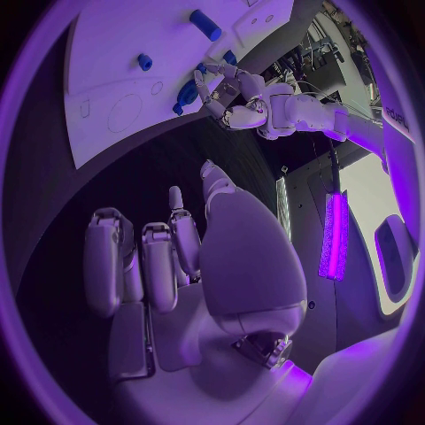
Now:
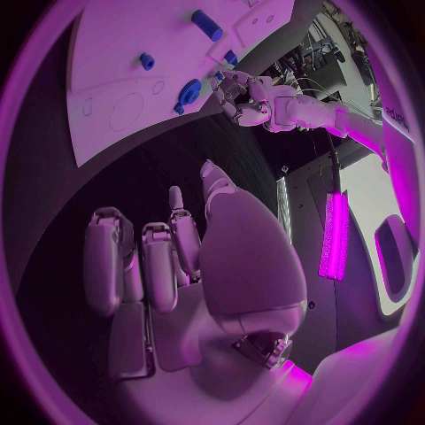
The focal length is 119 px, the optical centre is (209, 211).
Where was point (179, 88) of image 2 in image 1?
[178, 88]
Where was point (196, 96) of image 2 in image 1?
[194, 97]
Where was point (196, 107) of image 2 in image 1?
[195, 108]
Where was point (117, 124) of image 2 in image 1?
[116, 125]
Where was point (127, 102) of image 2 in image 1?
[126, 103]
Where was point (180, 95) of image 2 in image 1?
[179, 95]
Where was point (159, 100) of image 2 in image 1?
[158, 101]
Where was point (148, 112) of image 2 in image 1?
[147, 113]
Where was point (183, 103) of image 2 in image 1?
[182, 103]
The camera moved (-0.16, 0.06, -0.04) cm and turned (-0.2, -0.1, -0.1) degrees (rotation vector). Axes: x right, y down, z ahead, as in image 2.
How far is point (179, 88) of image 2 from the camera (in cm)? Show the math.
Same point in image 1: (178, 88)
Lens distortion: too large to triangulate
Estimated depth ≈ 19.1 cm
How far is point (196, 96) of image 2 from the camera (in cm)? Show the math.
Same point in image 1: (194, 97)
Lens distortion: small
Without the rotation = (194, 97) rotated by (0.2, 0.1, 0.1) degrees = (194, 96)
Shift in x = 194 − 196 = -2 px, too small to triangulate
Estimated depth ≈ 23.7 cm
